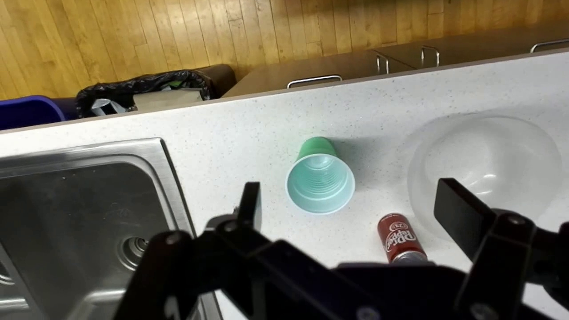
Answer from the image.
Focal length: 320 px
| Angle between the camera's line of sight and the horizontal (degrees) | 67 |
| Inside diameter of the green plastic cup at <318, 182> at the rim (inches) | 3 |
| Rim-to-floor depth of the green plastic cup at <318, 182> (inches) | 4 |
